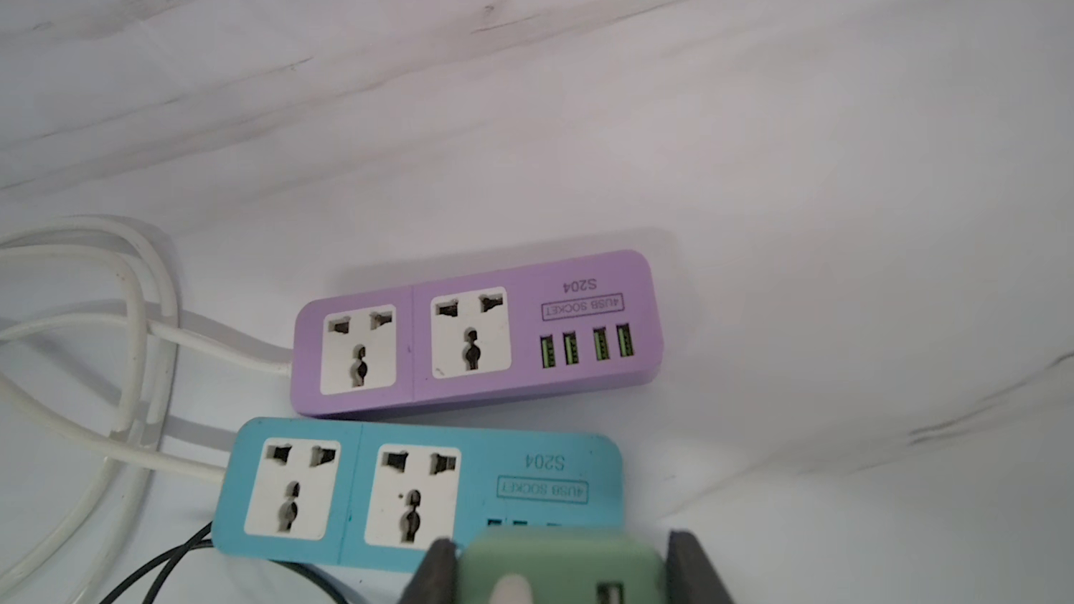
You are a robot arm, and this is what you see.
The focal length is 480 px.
Prompt: In a top-bottom mirrored copy of this photo, which side shows the blue power strip at <339, 493>, right or left?
Response: left

Prompt: When the blue power strip at <339, 493> is pulled away from the purple power strip at <540, 328>, which side of the blue power strip at <339, 493> goes first, left or right?
Response: left

Prompt: Is the sign of range_to(the mint-green USB charger) minus range_to(the purple power strip at <540, 328>) negative or positive?
Response: negative

